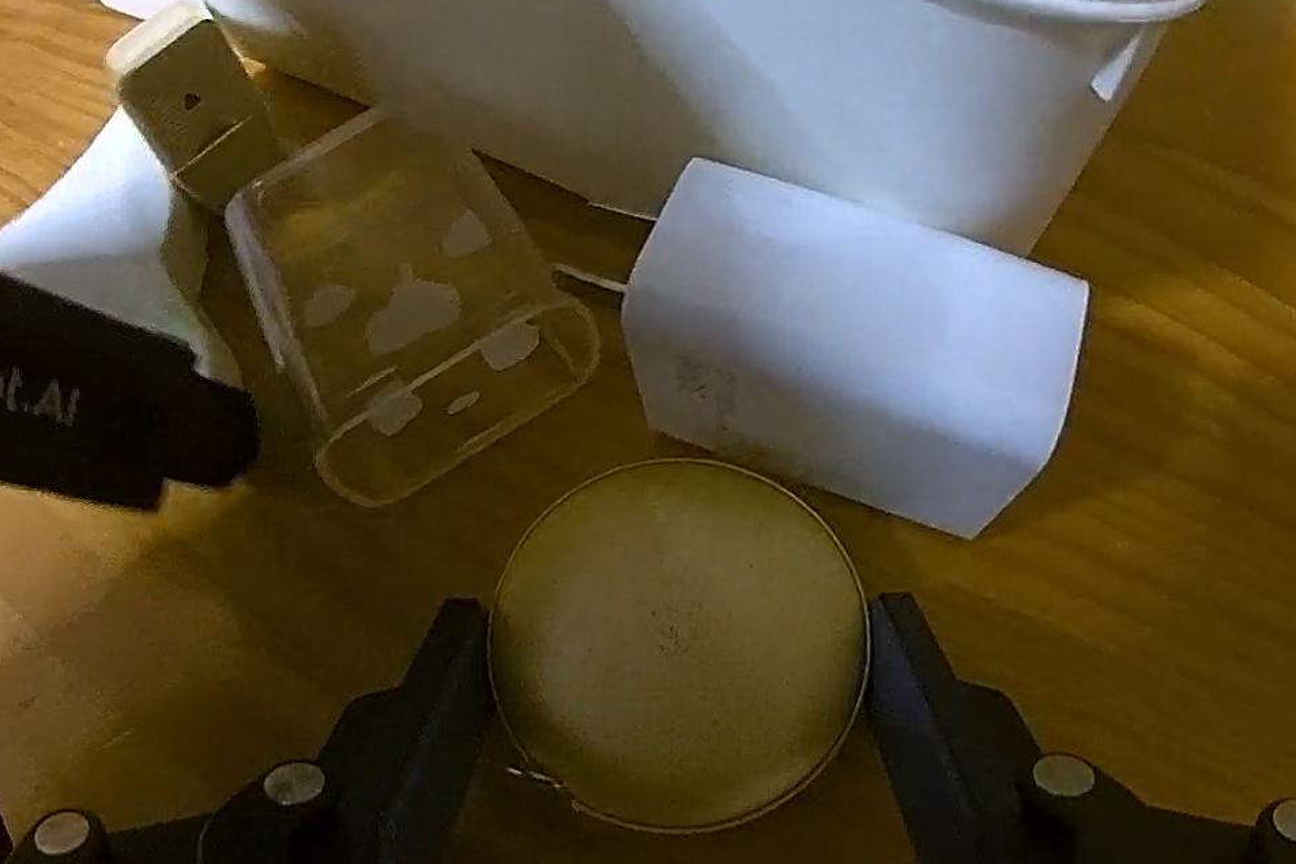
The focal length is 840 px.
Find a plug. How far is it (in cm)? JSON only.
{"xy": [859, 342], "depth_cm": 9.6}
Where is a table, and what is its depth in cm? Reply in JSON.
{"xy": [1280, 596], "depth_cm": 11.9}
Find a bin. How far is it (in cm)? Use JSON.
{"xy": [669, 11], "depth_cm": 9.3}
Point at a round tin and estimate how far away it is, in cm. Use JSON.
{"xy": [675, 641], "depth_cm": 10.6}
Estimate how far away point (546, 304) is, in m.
0.149
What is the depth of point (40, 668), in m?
0.127
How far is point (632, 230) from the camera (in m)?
0.155
